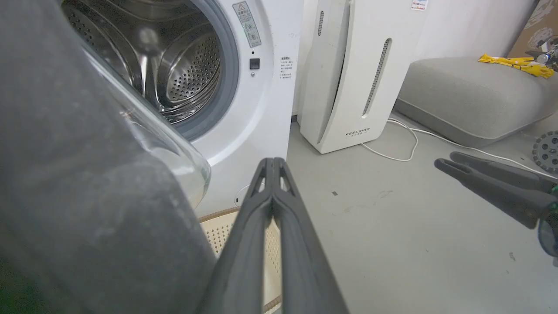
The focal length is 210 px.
Distance to the grey cushion at [470, 96] exceeds distance to the spot at [262, 75] by how much? Don't use digits.
Forty-four centimetres.
Is it the spot at [421, 164] or the spot at [341, 72] that's closer to the camera?
The spot at [341, 72].
Tell me the distance from the viewpoint to the spot at [339, 257]. Don't use digits.
Sixty-one centimetres.
Let me know the depth of the spot at [371, 216]. Don't use digits.
Seventy-four centimetres.
